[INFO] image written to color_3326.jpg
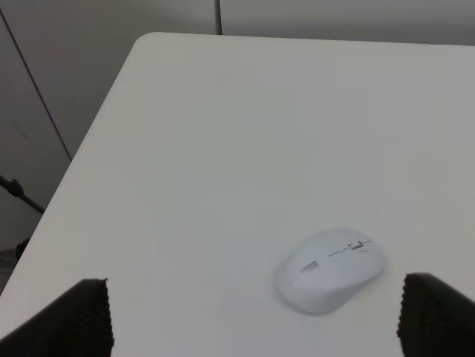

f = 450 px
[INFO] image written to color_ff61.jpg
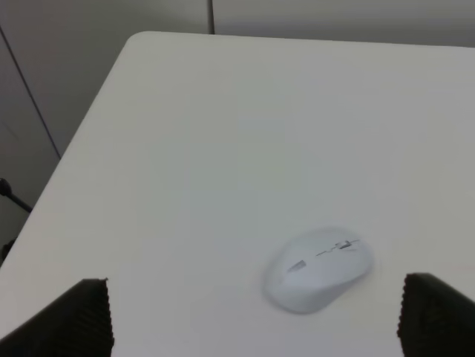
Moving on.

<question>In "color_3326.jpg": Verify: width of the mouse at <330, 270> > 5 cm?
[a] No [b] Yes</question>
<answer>b</answer>
